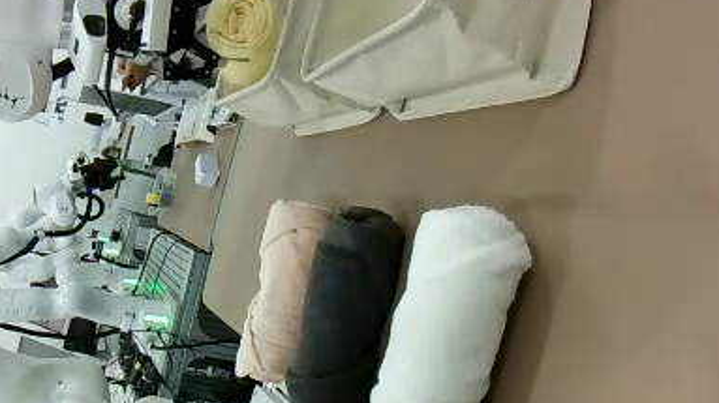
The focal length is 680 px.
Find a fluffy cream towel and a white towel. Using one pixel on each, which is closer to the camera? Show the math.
Fluffy cream towel: at (293, 233), depth ≈ 76.4 cm
White towel: at (474, 257), depth ≈ 42.7 cm
Compare the depths: 42.7 < 76.4
Closer: white towel
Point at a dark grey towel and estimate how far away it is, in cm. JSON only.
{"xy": [361, 252], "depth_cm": 60.0}
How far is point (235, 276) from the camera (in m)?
1.125
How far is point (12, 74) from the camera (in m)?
0.684
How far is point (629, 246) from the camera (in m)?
0.378
